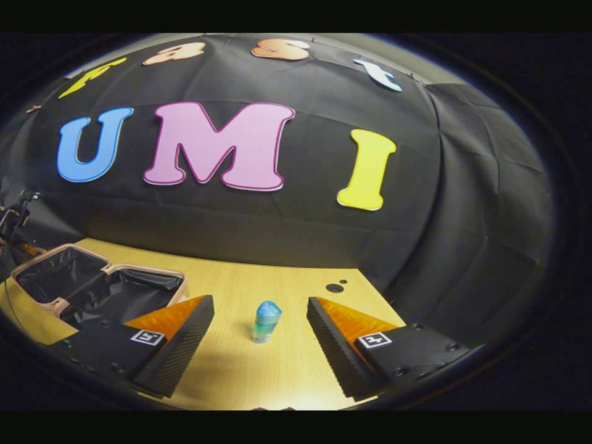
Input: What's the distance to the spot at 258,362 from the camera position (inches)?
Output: 10.3
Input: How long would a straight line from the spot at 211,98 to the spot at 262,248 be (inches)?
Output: 20.0
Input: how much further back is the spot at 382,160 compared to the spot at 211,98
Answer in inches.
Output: 6.3
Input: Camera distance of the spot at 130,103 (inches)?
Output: 12.0
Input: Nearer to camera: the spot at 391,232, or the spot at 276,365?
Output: spot at 276,365
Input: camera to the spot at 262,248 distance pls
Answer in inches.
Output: 22.7
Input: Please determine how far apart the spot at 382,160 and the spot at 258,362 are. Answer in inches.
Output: 25.7
